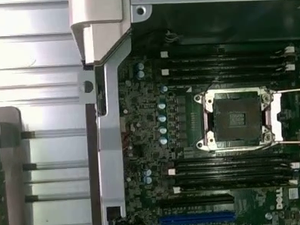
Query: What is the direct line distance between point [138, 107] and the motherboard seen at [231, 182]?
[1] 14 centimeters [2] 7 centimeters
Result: 1
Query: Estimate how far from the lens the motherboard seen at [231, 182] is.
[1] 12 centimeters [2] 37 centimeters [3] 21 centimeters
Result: 2
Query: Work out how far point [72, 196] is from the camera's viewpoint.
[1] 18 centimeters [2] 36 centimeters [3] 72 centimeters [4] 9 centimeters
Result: 2
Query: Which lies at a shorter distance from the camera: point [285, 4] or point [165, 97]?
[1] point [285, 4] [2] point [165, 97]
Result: 1
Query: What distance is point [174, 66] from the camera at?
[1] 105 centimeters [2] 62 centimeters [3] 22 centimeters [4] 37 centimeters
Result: 4
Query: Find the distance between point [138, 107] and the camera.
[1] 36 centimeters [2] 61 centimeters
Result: 1
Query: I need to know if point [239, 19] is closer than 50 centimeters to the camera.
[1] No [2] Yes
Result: 2
